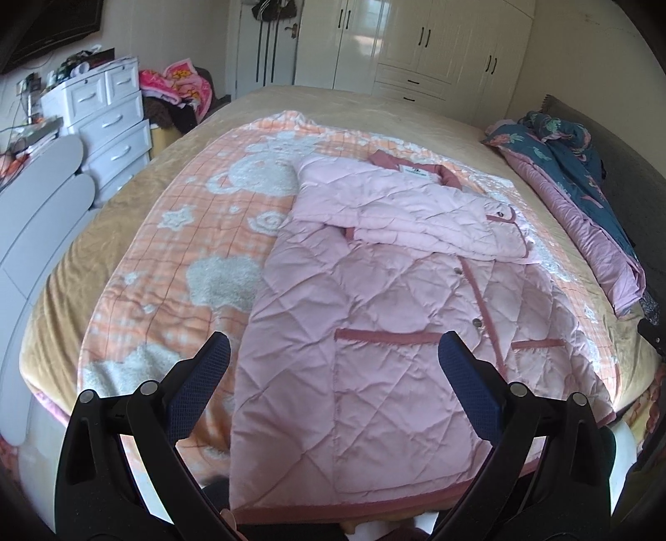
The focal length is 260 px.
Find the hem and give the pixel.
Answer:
(354, 510)

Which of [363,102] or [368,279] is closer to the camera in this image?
[368,279]

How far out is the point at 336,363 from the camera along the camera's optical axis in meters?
0.231

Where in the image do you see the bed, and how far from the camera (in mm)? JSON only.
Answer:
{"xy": [291, 99], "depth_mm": 1043}

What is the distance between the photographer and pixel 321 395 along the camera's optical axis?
20.7 cm

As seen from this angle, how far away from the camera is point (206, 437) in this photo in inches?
6.76

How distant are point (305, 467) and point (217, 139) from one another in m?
0.726

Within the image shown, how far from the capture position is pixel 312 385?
21.0cm

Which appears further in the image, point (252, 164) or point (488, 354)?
point (252, 164)

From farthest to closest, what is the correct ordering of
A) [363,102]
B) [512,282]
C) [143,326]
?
1. [363,102]
2. [512,282]
3. [143,326]

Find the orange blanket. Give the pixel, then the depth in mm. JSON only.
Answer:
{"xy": [187, 249], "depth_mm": 330}

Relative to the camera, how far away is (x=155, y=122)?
3.442ft

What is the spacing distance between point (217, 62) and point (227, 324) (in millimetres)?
3291

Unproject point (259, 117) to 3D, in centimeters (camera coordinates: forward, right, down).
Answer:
(78.0, -26.3, -52.8)

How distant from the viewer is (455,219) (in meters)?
0.386

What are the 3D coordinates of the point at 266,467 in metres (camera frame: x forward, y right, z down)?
(0.144, -0.050, 0.154)

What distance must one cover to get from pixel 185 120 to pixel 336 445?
5.821 ft

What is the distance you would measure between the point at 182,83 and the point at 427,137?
1.826m

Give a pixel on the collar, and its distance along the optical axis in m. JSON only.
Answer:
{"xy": [410, 167], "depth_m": 0.584}

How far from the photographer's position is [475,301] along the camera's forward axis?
323mm

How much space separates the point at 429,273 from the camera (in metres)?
0.347
